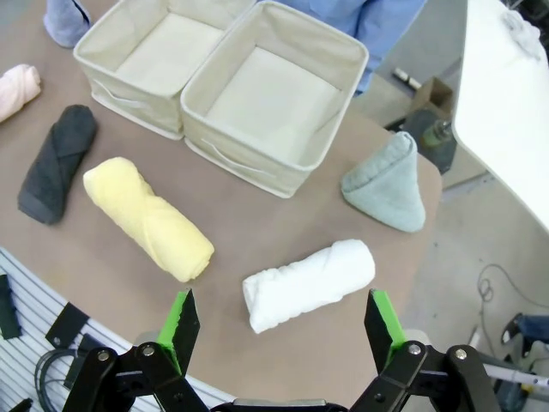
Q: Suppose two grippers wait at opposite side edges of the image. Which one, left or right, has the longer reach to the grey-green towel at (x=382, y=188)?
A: left
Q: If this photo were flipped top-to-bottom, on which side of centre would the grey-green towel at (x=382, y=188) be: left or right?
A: right
